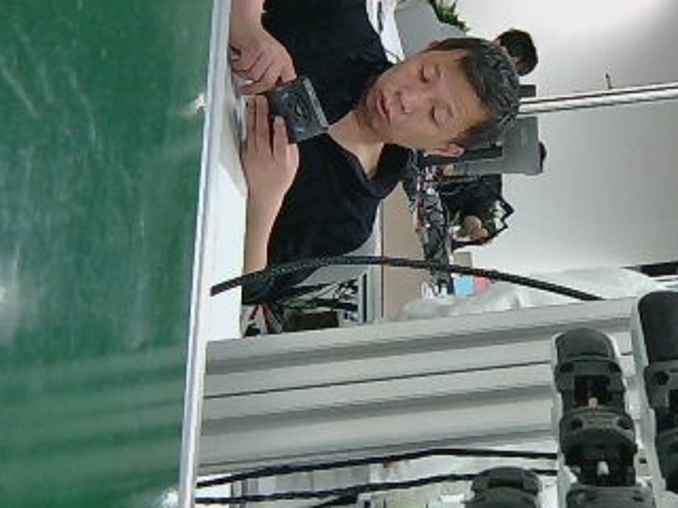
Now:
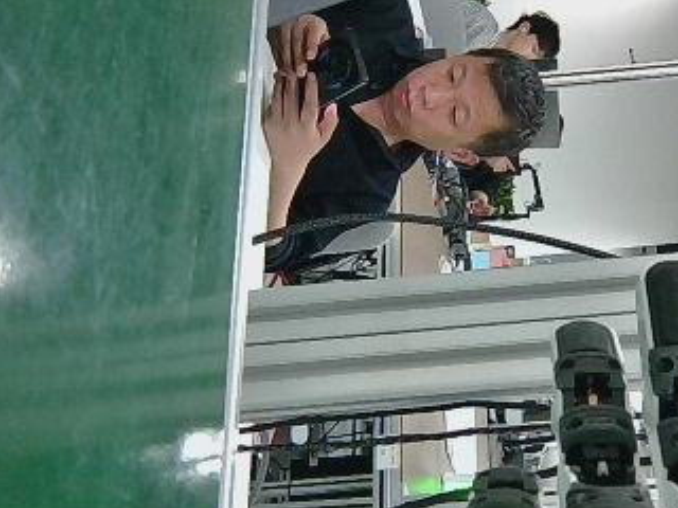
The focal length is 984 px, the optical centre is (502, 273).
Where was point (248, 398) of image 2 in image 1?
[212, 452]
